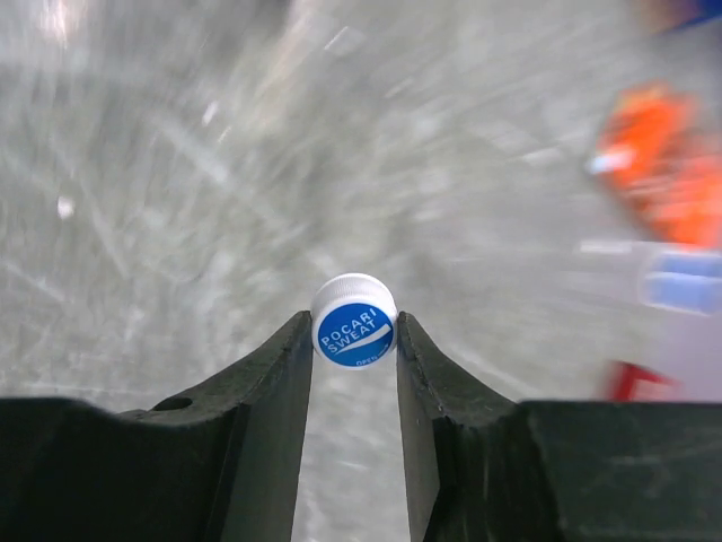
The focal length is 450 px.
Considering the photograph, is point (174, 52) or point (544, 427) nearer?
point (544, 427)

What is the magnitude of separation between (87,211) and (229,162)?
3.70 inches

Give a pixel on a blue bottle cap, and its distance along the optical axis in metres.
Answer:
[355, 320], 0.136 metres

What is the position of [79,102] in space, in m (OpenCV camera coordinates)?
(-0.174, -0.100, 0.264)

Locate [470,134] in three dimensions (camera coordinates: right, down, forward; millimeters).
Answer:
(87, -115, 380)

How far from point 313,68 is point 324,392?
10.01 inches

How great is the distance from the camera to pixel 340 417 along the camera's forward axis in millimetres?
386

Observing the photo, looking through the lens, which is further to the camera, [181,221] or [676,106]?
[676,106]

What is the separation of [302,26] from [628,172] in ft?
1.12

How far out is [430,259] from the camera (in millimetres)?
390

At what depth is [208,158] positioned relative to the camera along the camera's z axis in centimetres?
29.9

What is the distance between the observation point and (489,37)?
36.8cm

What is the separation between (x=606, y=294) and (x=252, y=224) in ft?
1.31

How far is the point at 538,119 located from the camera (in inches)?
16.01

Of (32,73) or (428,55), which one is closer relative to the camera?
(32,73)

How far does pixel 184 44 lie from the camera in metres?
0.28

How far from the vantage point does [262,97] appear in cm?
30.5

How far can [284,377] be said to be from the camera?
3.53 inches
